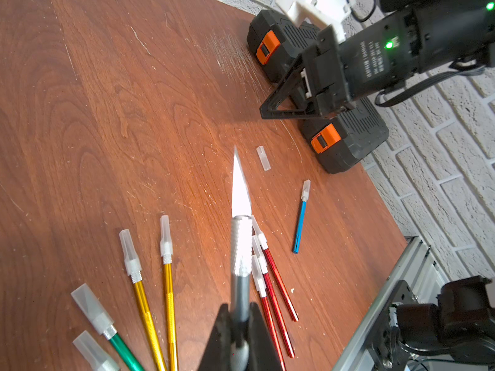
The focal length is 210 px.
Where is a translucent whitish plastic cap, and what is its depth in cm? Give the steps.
Pixel: (91, 307)
Opposite edges: (77, 288), (107, 328)
Size in pixels = sqrt((107 - 77)^2 + (328 - 288)^2) = 50 px
Real size ≈ 4.0 cm
Distance = focal length * real size / size in pixels = 210 * 4.0 / 50 = 16.8 cm
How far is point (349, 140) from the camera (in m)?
0.400
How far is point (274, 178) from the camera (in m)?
0.361
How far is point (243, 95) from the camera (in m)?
0.408
